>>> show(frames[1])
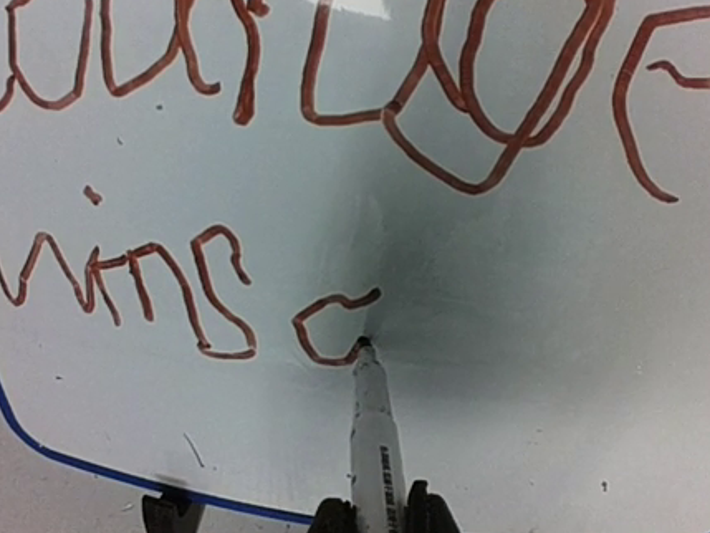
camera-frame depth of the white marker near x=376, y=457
10.5 centimetres.
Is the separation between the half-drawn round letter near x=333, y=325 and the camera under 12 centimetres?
No.
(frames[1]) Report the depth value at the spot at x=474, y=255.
13.4 centimetres.
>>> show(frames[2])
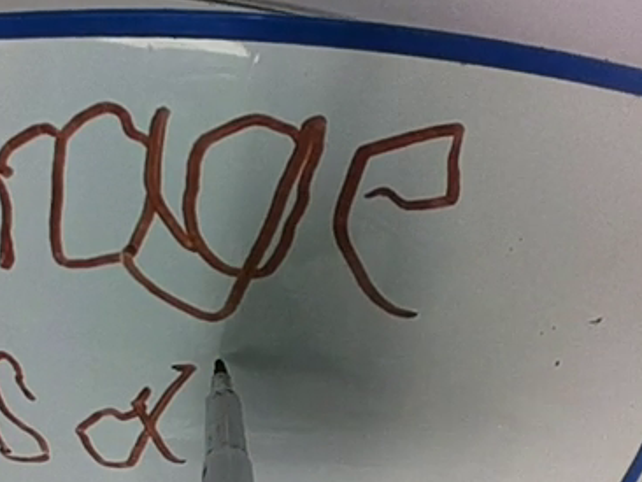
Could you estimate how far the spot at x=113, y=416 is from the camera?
15.8 centimetres.
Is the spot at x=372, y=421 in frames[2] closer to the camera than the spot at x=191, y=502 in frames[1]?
Yes.
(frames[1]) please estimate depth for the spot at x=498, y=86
11.2 centimetres.
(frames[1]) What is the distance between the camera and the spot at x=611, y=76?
10.6 centimetres.
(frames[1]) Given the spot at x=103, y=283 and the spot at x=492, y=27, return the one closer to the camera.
The spot at x=492, y=27.
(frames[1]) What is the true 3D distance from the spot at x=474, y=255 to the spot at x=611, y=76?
5.3 centimetres.
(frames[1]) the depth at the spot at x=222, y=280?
14.9 centimetres.
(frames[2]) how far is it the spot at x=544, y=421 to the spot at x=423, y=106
9.8 centimetres.
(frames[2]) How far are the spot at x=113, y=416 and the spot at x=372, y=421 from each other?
7.3 centimetres.
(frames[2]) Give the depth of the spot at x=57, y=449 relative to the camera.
16.4 centimetres.
